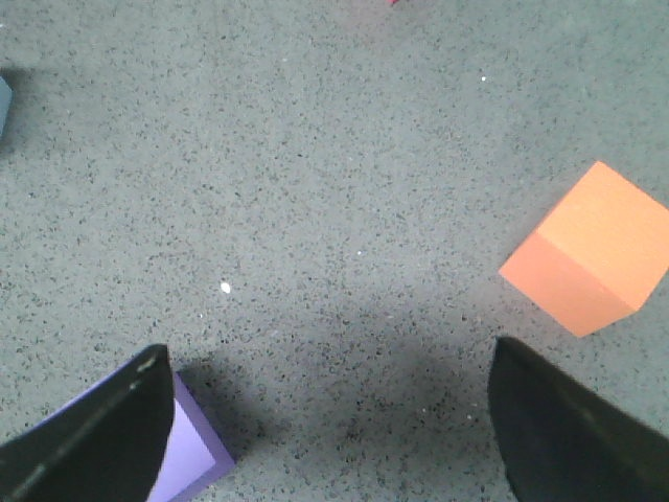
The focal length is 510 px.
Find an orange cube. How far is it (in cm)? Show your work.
Pixel: (593, 260)
Opposite edges: (550, 312), (647, 195)
Apparent size = sqrt((647 - 550)^2 + (312 - 195)^2) = 152 px
Physical size ≈ 8.2 cm
Distance = focal length * physical size / apparent size = 510 * 8.2 / 152 = 27.5 cm
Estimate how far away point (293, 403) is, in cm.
28.4
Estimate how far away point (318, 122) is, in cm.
35.7
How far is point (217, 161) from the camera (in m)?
0.342
